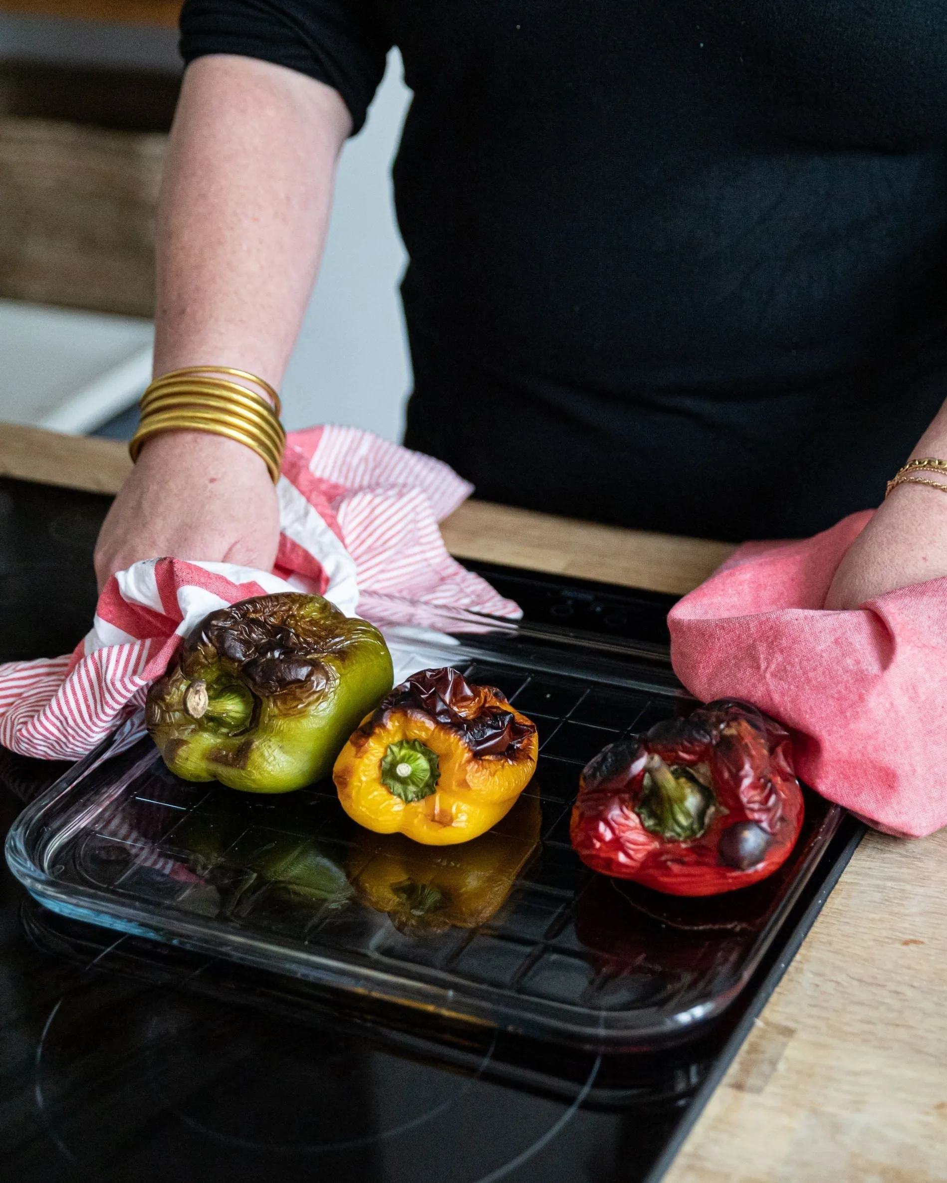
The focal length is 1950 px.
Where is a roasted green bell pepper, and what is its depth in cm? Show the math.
Location: (266, 693)
Endpoints: (157, 745), (382, 639)
Size in pixels = √((382 − 157)² + (745 − 639)²) = 249 px
Real size ≈ 10.2 cm
Distance from the camera = focal length × real size / size in pixels = 1950 × 10.2 / 249 = 79.9 cm
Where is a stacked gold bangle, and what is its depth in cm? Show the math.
Location: (214, 411)
Endpoints: (141, 398), (282, 425)
Size in pixels = √((282 − 141)² + (425 − 398)²) = 144 px
Real size ≈ 7.0 cm
Distance from the camera = focal length × real size / size in pixels = 1950 × 7.0 / 144 = 94.8 cm
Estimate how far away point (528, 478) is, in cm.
109.6
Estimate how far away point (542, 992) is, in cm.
69.5
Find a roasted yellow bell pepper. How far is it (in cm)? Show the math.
Location: (437, 761)
Endpoints: (340, 794), (534, 727)
Size in pixels = √((534 − 340)² + (794 − 727)²) = 205 px
Real size ≈ 8.0 cm
Distance from the camera = focal length × real size / size in pixels = 1950 × 8.0 / 205 = 76.1 cm
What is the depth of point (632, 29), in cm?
93.2
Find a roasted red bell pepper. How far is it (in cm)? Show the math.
Location: (691, 802)
Endpoints: (573, 838), (793, 774)
Size in pixels = √((793 − 573)² + (838 − 774)²) = 229 px
Real size ≈ 8.5 cm
Distance from the camera = focal length × real size / size in pixels = 1950 × 8.5 / 229 = 72.4 cm
